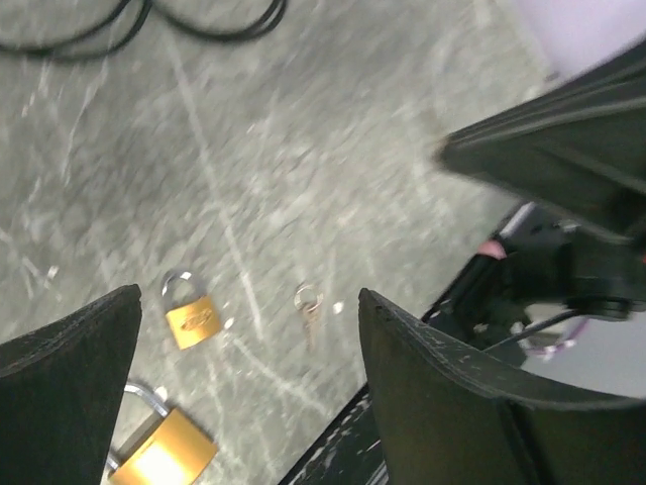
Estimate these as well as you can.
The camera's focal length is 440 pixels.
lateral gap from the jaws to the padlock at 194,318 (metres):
left: 0.052
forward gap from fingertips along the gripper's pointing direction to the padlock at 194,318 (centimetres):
9.2
